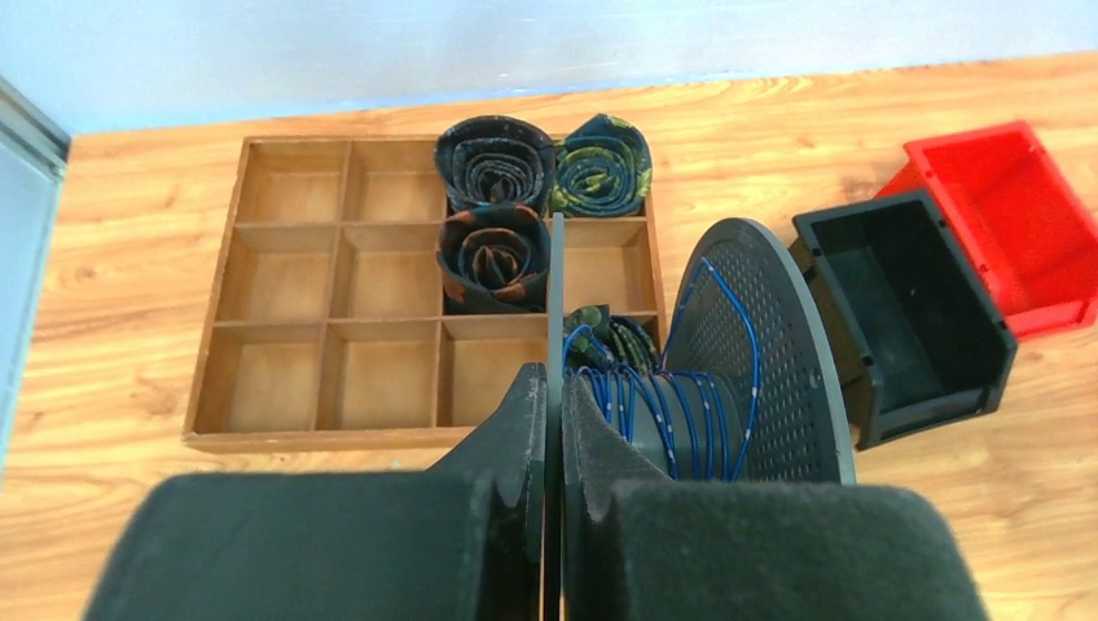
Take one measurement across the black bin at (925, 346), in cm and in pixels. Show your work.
True span ≈ 18.1 cm
Edges: (870, 200), (946, 422)
Apparent span = √((946 - 870)² + (422 - 200)²) = 235 px
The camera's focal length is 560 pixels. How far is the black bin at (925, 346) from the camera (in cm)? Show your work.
Depth = focal length · true span / apparent span = 560 · 18.1 / 235 = 43.1 cm
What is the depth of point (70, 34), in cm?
44.3
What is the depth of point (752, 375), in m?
0.162
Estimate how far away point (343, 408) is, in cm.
43.5
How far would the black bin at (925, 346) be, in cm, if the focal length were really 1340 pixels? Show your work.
Depth = focal length · true span / apparent span = 1340 · 18.1 / 235 = 103.2 cm
